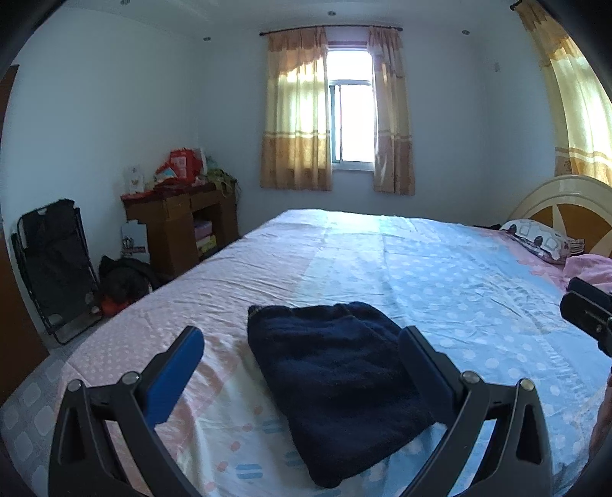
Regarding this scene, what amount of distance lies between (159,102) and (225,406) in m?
2.508

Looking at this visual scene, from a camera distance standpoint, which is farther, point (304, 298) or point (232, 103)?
point (232, 103)

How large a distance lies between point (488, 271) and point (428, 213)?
151.4 cm

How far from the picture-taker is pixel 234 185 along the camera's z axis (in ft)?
7.431

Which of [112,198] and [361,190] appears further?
[361,190]

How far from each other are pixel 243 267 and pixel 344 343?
42.3 centimetres

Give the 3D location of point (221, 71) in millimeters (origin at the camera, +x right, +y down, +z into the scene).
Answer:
(-878, -2150, 1887)

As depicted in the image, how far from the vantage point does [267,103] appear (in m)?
1.899

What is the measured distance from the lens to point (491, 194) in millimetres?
1659

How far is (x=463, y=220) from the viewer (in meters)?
1.835

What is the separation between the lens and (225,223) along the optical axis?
7.196ft

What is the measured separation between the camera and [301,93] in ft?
5.909

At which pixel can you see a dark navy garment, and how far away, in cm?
(337, 379), 22.9 cm

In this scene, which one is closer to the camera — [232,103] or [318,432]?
[318,432]

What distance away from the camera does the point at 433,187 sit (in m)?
1.835

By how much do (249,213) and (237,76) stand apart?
1.589 meters

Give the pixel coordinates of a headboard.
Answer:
(570, 207)

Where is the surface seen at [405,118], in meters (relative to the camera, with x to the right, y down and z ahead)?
(0.945, -1.282, 1.654)

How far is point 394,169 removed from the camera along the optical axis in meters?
1.843
